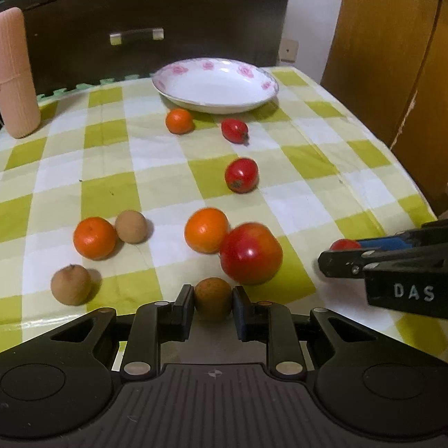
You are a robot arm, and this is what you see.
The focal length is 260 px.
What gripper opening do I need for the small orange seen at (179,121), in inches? 1.3
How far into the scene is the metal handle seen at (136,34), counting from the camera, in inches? 12.6
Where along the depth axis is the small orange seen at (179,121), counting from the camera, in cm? 27.6
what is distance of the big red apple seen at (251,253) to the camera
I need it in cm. 16.5
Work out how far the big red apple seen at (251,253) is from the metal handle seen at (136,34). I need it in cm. 40.4
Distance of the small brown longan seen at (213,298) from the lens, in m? 0.143
